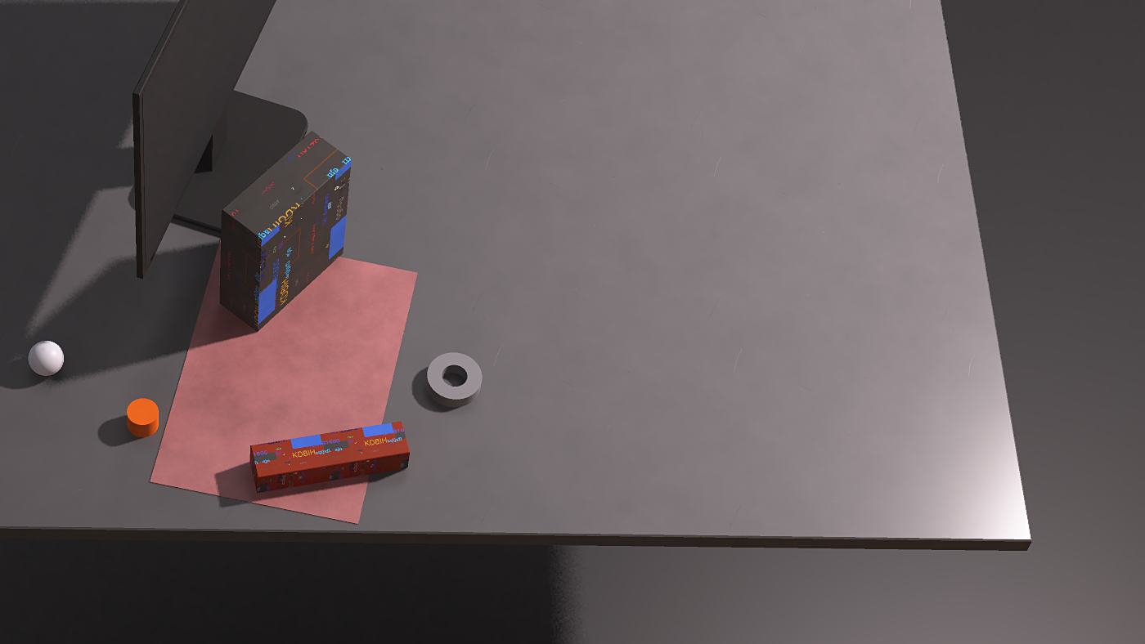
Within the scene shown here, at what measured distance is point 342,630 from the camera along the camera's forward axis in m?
4.106

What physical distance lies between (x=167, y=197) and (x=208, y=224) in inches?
8.37

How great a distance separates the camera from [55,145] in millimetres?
3403

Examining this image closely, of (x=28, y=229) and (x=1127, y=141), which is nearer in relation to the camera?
(x=28, y=229)

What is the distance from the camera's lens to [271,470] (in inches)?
123.35

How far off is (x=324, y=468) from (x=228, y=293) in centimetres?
27.4

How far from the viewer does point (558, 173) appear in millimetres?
3480

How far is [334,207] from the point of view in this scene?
127.75 inches

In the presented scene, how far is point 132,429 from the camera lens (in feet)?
10.408

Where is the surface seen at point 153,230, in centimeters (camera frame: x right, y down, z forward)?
(-50.0, -11.0, 312.3)

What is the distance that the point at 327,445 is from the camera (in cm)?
316.1

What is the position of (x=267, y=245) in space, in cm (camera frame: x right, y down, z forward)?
(-36.6, -9.2, 313.9)

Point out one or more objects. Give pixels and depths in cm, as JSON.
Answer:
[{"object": "box", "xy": [284, 230], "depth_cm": 315.6}]

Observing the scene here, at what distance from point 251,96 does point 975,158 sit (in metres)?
1.754

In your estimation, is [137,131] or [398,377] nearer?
[137,131]

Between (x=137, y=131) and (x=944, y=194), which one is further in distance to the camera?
(x=944, y=194)

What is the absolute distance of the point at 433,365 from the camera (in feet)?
10.721

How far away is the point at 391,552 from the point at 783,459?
108.6 cm
